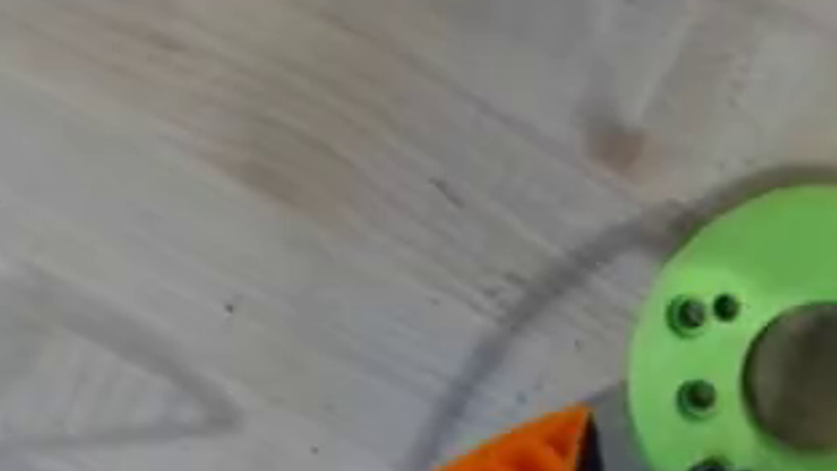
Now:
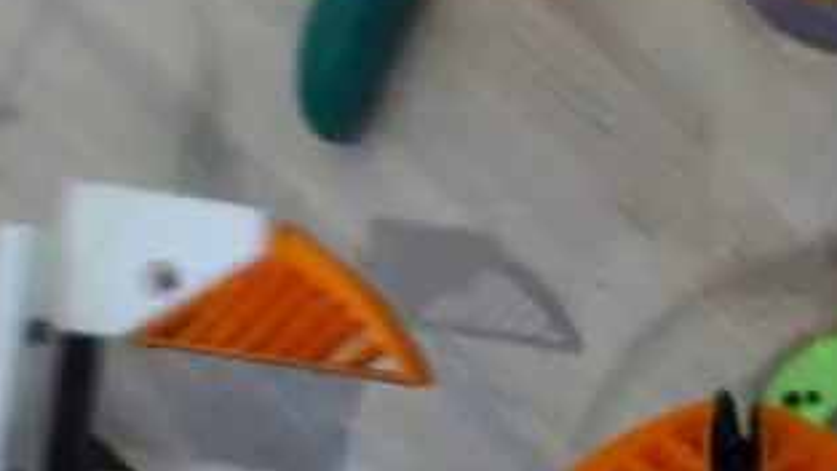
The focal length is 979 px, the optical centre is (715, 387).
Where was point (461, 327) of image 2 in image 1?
[40, 442]
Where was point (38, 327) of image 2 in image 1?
out of view
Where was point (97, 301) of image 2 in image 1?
out of view
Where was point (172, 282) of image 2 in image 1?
out of view
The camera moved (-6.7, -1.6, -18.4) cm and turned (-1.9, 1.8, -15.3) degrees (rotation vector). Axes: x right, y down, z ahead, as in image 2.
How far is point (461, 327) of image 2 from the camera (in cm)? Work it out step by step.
Same point in image 1: (40, 442)
Lens distortion: small
Corrected for the turn = (40, 442) rotated by (1.9, -1.8, 15.3) degrees = (7, 222)
Disparity in x = 7 − 461 = -454 px
Pixels from centre = 7 − 715 = -708 px
Depth = (focal length × move right − pixels from centre × move ahead) ÷ disparity = (979 × (-6.7) − (-708) × (-18.4)) ÷ (-454) = (-6559.3 − 13027.2) ÷ (-454) = -19586.5 ÷ (-454) = 43.1 cm
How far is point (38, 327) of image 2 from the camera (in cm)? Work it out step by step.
Same point in image 1: out of view, so can't triangulate
Estimated depth ≈ 25.1 cm
